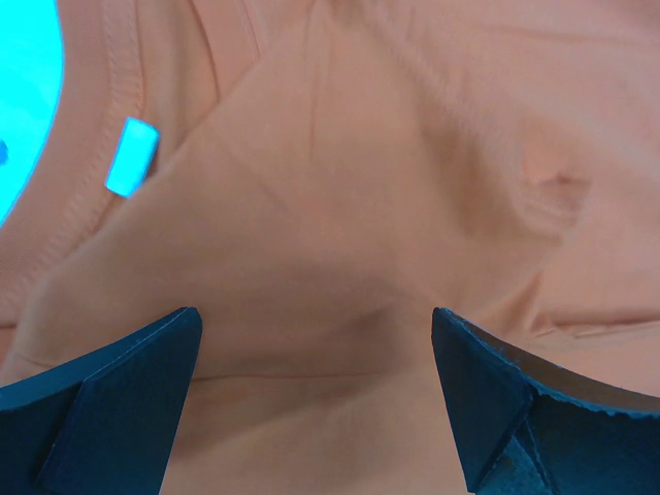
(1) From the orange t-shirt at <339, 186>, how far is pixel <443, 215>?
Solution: 5.0 cm
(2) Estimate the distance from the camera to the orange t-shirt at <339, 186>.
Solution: 16.9 cm
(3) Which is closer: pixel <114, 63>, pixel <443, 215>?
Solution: pixel <114, 63>
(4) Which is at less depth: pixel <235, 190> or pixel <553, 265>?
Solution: pixel <235, 190>
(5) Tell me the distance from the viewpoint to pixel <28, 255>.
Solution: 14.3 cm
